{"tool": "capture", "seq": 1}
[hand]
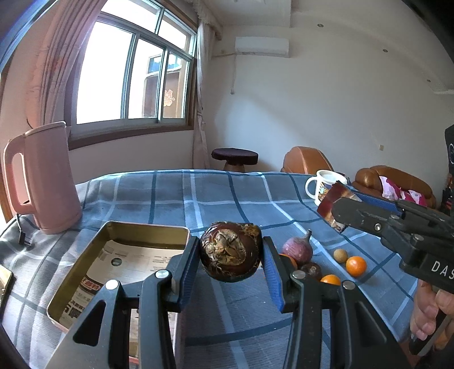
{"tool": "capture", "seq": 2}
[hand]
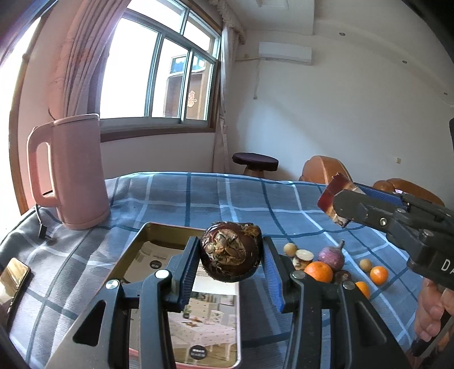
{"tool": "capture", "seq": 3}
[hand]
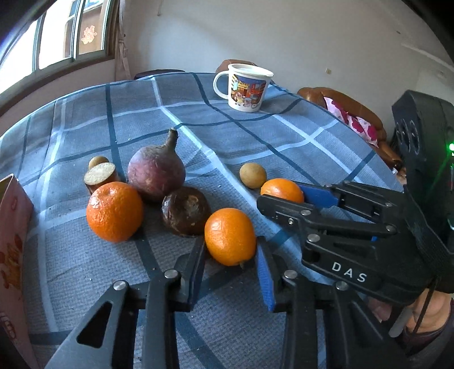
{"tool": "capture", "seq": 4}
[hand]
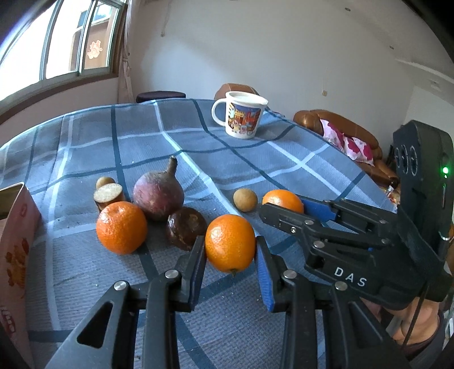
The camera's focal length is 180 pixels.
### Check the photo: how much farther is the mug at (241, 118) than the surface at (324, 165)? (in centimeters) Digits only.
4.8

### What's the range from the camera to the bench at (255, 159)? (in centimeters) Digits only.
31.9

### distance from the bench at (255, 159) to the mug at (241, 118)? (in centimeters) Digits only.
10.9

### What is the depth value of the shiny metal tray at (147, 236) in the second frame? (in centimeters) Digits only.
26.5

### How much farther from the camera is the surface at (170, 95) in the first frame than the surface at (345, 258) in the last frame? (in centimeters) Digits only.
177.5

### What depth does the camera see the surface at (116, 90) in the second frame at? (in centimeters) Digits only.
90.5

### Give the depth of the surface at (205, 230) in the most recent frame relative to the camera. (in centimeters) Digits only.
15.2

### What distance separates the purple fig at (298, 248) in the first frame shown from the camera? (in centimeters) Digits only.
24.0

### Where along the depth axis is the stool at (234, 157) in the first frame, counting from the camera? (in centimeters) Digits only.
214.8

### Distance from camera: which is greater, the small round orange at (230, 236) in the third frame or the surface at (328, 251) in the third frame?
small round orange at (230, 236) in the third frame

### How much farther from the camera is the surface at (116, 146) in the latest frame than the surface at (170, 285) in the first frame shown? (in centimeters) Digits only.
18.7

